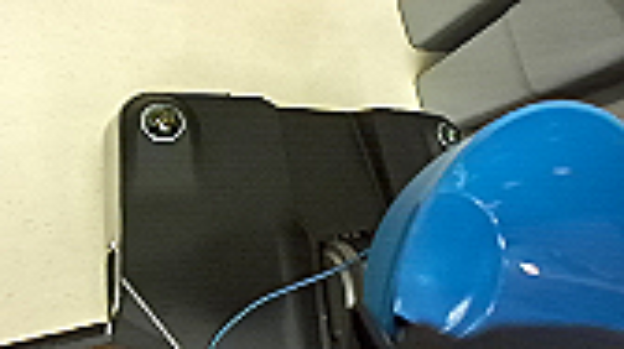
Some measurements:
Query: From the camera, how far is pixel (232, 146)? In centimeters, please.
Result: Somewhere near 49.2 cm.
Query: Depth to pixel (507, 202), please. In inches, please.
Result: Estimated at 7.5 in.
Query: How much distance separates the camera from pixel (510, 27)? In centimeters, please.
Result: That's 83.9 cm.
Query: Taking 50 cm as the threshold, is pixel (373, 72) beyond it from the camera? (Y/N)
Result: Y
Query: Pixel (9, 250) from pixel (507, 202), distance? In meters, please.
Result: roughly 0.786 m
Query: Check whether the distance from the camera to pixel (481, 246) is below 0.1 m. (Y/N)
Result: N
